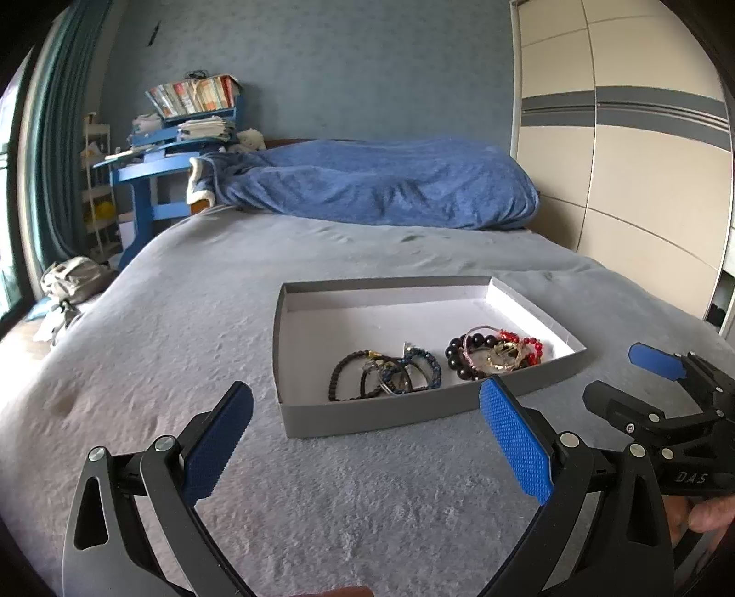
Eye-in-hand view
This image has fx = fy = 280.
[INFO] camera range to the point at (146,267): 406 millimetres
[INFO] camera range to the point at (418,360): 262 millimetres
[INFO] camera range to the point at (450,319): 336 millimetres
